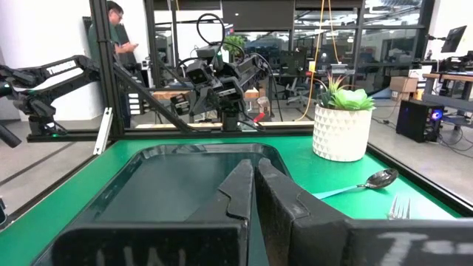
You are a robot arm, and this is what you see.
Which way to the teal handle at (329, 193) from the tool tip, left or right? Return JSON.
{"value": "right"}
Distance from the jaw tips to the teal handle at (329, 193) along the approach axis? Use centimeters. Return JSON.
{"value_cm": 29.8}
